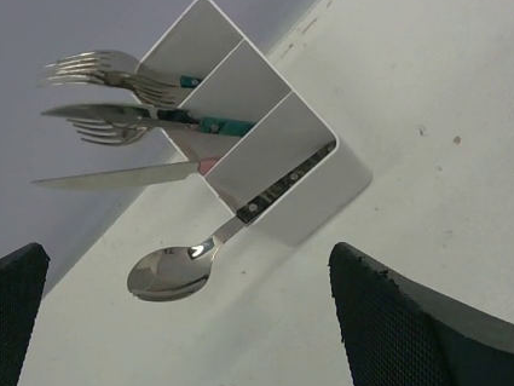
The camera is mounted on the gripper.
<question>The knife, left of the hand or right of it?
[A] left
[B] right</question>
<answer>A</answer>
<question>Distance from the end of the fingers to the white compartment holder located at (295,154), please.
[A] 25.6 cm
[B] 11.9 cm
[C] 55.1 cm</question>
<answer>A</answer>
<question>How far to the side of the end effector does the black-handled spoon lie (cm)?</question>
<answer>1.4 cm to the left</answer>
